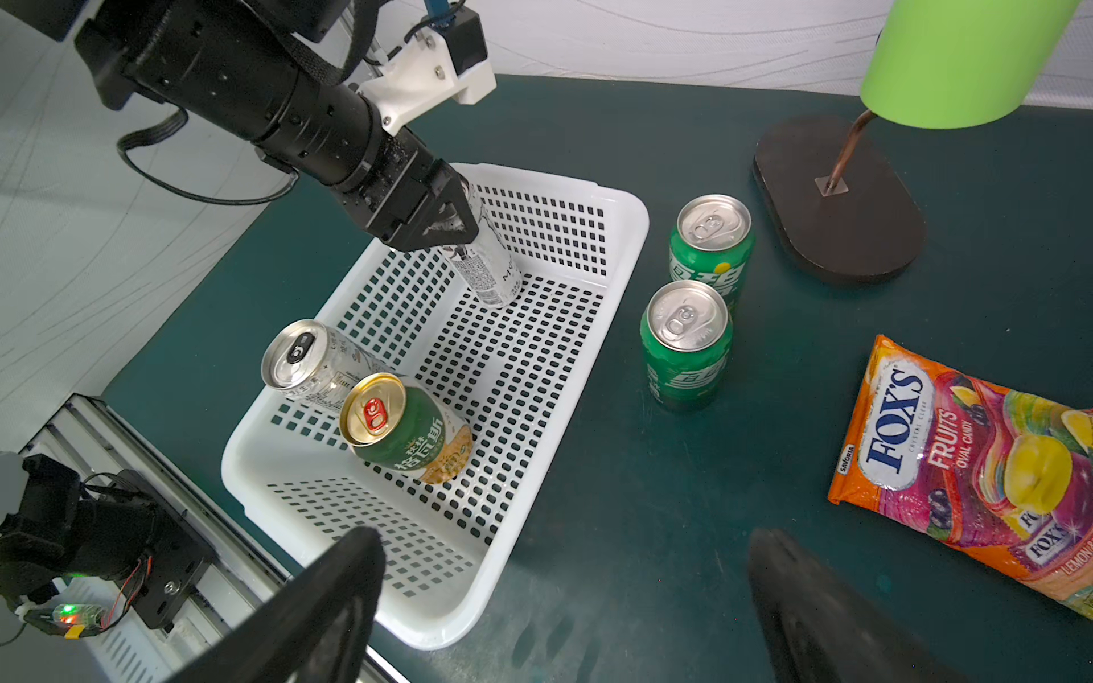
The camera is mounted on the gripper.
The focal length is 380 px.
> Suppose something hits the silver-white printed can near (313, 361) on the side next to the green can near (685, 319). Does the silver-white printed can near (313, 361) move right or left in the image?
left
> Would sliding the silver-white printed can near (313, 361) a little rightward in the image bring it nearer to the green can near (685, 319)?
yes
